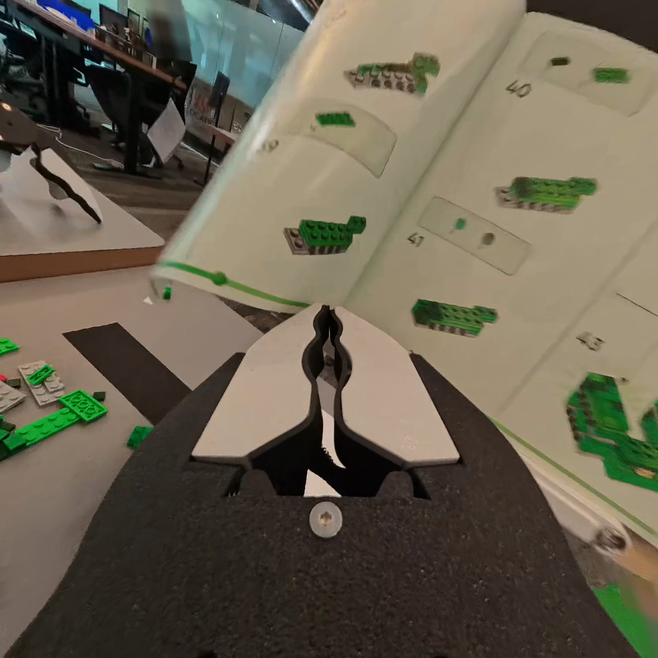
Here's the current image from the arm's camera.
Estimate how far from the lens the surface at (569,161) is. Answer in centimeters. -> The surface at (569,161) sits about 12.8 cm away.
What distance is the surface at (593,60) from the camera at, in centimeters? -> Roughly 12.4 cm.
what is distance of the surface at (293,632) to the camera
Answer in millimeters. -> 38 mm or so.
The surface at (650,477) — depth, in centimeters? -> Somewhere near 12.7 cm.
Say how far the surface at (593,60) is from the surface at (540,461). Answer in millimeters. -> 188 mm
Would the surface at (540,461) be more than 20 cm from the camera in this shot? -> No
